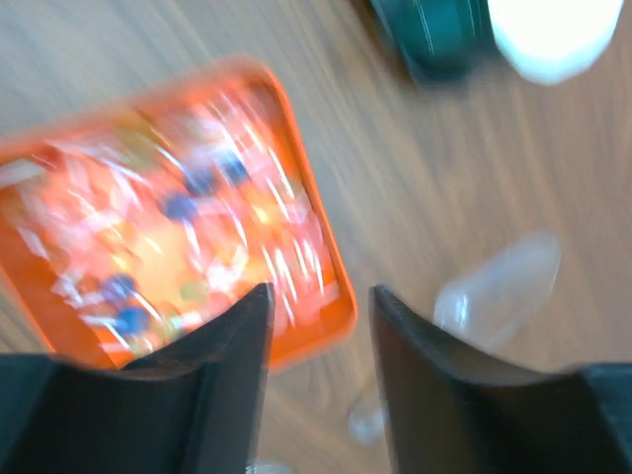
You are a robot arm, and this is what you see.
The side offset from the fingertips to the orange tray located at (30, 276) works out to 19.4 cm left.
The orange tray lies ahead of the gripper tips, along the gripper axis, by 6.5 cm.
